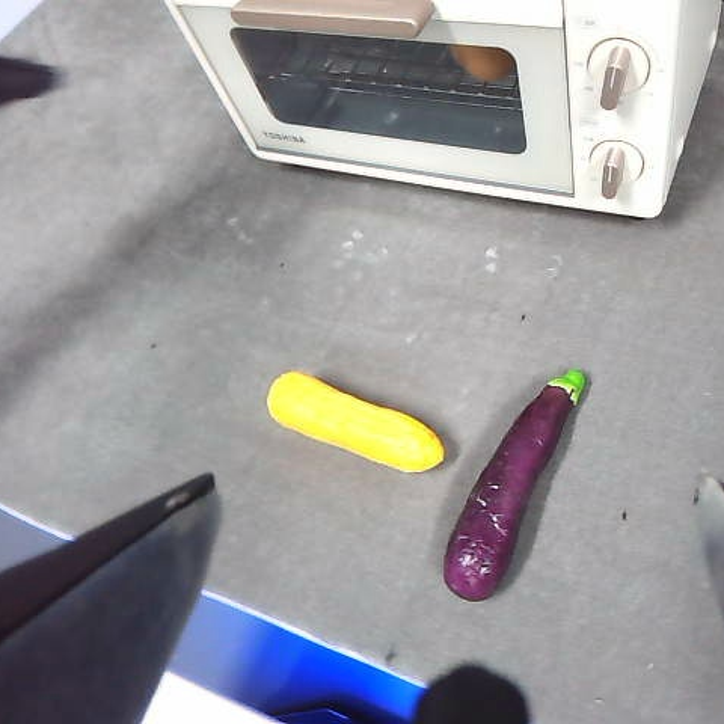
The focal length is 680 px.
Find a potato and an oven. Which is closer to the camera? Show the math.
Potato: at (481, 62), depth: about 43.4 cm
Oven: at (659, 62), depth: about 38.7 cm
Compare the depths: 38.7 < 43.4
Closer to the camera: oven
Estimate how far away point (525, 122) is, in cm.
46.4
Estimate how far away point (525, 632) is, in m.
0.392
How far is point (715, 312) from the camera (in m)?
0.478
